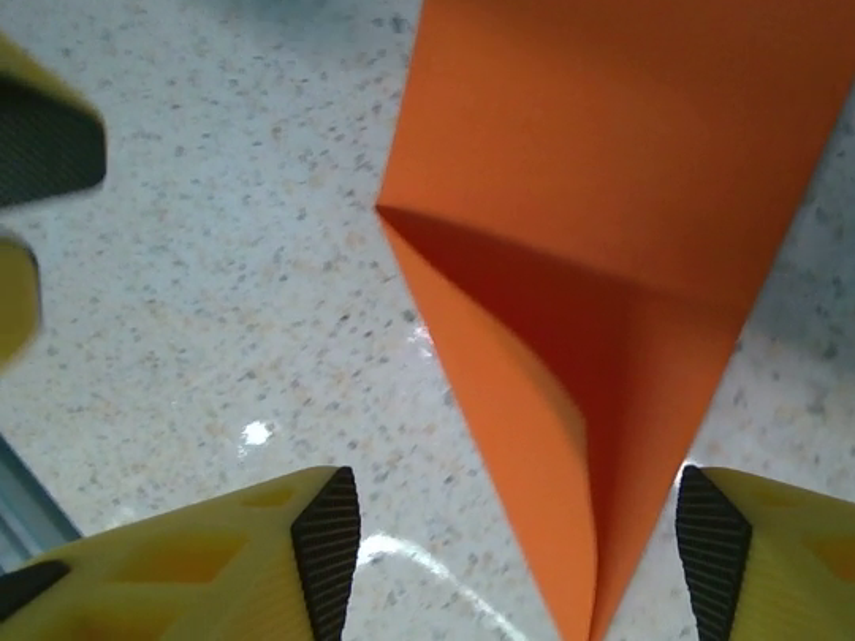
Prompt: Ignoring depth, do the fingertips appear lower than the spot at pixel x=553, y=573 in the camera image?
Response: No.

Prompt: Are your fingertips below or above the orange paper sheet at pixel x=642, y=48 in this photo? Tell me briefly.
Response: The fingertips appear below the orange paper sheet at pixel x=642, y=48 in the photo.

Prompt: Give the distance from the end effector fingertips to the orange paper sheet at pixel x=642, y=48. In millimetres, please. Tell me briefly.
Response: I'd put it at 90 mm.

